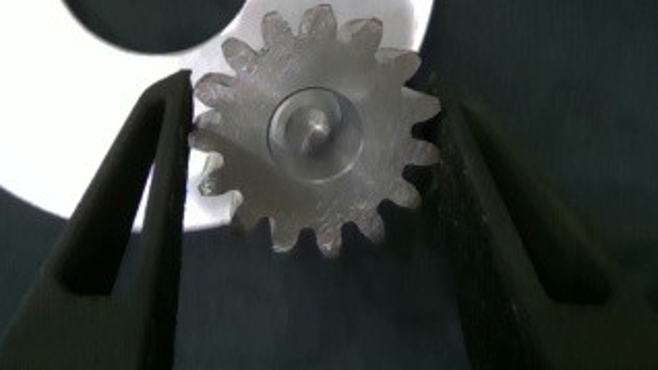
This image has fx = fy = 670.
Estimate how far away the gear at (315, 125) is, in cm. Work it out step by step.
Real span ~ 3.9 cm
Edge pixels: (315, 7), (315, 236)
Span in pixels = 236 - 7 = 229 px
Depth = focal length * real span / span in pixels = 670 * 3.9 / 229 = 11.4 cm
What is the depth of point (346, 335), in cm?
17.9
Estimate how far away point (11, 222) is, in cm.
17.4
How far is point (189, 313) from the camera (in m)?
0.18
